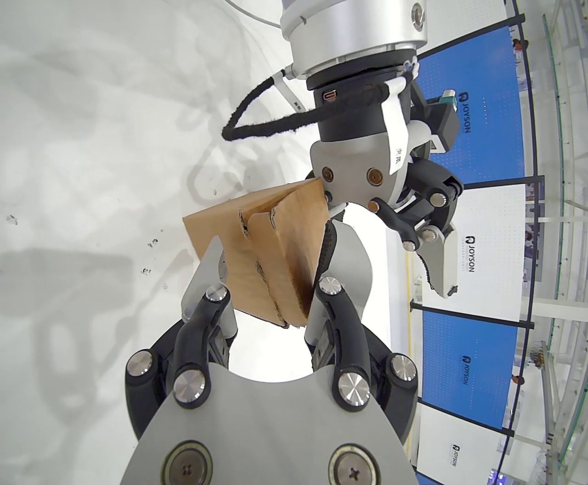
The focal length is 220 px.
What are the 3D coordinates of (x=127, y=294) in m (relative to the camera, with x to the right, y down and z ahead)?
(-0.105, 0.040, 0.147)

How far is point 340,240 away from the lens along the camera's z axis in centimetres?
10.9

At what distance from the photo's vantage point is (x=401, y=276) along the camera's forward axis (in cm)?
243.5

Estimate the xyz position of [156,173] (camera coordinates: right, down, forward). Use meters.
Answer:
(-0.091, -0.044, 0.159)

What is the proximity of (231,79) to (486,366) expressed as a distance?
3464 mm

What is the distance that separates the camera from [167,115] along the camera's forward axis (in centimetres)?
16.4

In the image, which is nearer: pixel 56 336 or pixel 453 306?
pixel 56 336

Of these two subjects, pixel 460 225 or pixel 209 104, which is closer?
pixel 209 104

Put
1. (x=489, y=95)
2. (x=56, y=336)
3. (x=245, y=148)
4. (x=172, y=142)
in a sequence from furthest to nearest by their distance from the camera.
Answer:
(x=489, y=95), (x=245, y=148), (x=172, y=142), (x=56, y=336)

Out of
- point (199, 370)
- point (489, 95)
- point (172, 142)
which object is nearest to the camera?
point (199, 370)

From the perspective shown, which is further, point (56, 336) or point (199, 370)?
point (56, 336)

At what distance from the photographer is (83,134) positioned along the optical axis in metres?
0.130

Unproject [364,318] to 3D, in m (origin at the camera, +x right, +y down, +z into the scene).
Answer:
(0.144, 0.149, 0.380)

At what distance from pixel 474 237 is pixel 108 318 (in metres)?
2.913

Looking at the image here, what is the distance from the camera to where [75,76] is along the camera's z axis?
125 millimetres

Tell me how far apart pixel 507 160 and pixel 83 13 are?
9.228ft

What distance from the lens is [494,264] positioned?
2.047 metres

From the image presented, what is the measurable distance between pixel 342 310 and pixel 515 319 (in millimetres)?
3068

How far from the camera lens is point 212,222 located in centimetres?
14.5

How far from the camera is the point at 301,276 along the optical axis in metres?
0.130

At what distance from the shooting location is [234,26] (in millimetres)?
201

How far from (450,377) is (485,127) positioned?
2.859 meters

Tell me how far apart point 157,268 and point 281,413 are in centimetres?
14.2
